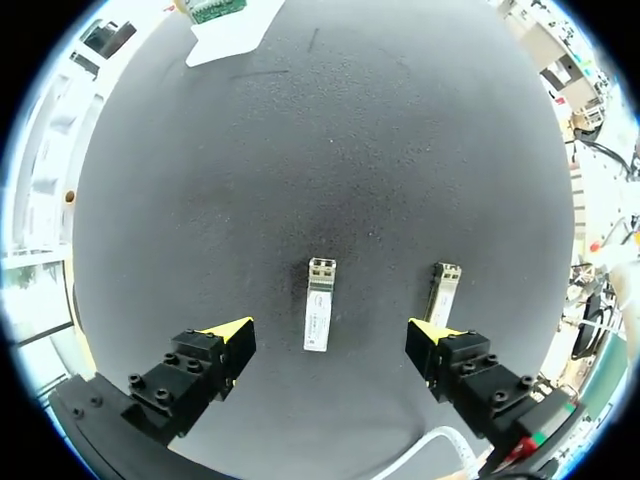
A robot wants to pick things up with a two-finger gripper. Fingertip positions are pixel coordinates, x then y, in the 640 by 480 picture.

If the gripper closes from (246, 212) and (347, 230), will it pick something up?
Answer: No

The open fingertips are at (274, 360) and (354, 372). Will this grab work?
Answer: No

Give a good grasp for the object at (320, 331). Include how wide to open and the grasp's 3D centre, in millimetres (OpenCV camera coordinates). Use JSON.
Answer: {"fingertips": [[291, 299], [348, 315]], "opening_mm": 35, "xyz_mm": [-6, 36, 118]}

